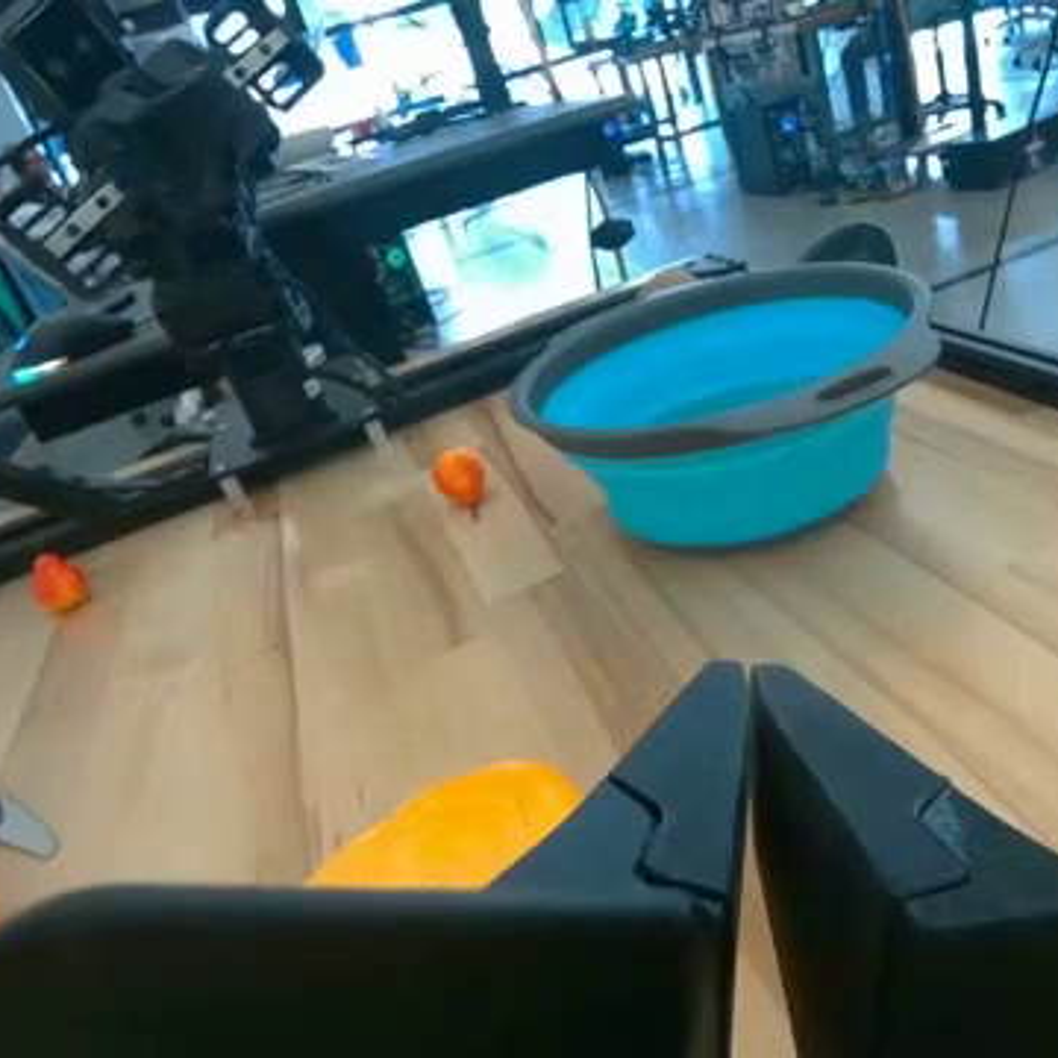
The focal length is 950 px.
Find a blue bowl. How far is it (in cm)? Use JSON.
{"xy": [683, 362], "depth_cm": 51.7}
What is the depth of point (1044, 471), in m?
0.430
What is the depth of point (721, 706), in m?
0.090
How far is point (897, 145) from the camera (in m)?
4.482
